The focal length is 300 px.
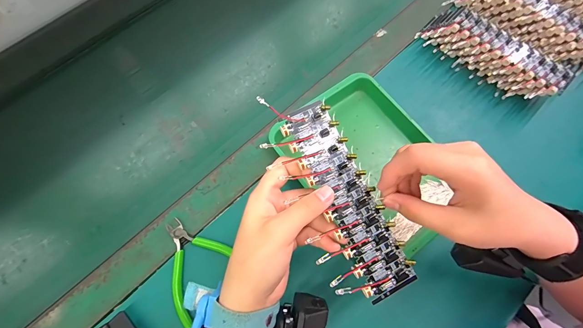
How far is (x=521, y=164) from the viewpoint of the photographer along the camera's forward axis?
0.388 metres

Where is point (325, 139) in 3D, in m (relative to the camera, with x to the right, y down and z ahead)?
(0.029, -0.020, 0.252)

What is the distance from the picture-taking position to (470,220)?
20.6 centimetres

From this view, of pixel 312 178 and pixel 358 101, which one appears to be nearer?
pixel 312 178

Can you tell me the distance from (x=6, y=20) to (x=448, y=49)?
2.168ft

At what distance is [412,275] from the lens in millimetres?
233

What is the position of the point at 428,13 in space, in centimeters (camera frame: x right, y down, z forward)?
(21.4, -23.5, 46.8)

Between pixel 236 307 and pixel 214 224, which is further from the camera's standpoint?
pixel 214 224

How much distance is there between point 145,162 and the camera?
0.400 m

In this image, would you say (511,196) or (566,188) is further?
(566,188)

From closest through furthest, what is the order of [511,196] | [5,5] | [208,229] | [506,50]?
[511,196]
[208,229]
[506,50]
[5,5]

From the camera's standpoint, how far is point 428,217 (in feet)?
0.720

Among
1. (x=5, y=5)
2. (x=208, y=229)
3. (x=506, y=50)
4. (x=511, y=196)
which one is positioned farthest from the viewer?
(x=5, y=5)

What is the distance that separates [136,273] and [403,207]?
11.69 inches

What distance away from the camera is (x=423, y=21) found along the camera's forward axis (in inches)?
18.34

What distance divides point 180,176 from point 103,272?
0.139m

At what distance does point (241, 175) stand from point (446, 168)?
0.244 m

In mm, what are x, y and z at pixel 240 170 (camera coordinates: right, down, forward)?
(-65, 8, 379)

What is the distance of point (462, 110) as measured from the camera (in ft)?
1.355

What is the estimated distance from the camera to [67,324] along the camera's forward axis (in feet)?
1.055

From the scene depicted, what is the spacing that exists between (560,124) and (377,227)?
0.353m

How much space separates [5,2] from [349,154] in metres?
0.566

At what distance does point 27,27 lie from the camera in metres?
0.489
